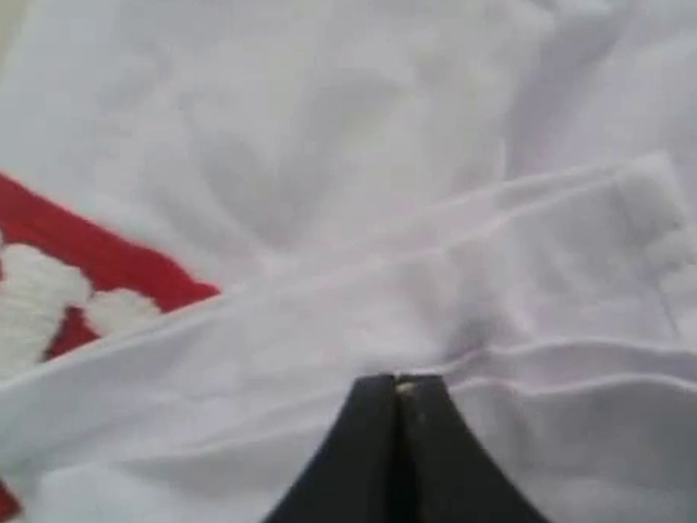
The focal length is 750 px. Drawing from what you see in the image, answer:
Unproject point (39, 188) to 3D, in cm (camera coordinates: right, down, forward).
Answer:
(-7.7, -1.8, 19.3)

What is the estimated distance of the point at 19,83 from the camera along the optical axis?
19.9 cm

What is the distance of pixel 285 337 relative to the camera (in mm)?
167

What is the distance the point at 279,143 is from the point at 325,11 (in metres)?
0.032

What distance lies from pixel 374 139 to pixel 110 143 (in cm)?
6.9

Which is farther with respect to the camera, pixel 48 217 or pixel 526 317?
pixel 48 217

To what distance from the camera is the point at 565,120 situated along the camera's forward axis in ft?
0.500

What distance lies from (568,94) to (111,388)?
12.2 cm

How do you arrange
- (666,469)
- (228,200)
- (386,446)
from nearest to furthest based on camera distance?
(386,446) → (666,469) → (228,200)

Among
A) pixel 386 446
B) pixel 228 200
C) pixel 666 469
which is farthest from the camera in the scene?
pixel 228 200

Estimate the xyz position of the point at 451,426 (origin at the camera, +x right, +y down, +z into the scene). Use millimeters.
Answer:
(13, 21, 97)

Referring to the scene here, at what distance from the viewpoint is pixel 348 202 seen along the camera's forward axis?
17.1cm

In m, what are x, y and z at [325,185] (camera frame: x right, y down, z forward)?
(-0.005, -0.018, 0.174)

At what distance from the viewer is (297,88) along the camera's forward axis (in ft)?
0.580

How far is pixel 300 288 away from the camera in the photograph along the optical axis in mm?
167

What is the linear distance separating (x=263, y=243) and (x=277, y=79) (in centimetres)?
3.9

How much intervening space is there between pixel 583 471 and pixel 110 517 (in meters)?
0.105

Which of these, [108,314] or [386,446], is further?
[108,314]

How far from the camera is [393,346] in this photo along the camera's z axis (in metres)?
0.153

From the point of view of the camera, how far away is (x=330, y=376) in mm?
160

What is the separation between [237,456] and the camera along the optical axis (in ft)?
0.544

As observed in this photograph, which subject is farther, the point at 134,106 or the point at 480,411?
the point at 134,106

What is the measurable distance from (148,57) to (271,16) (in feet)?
0.112
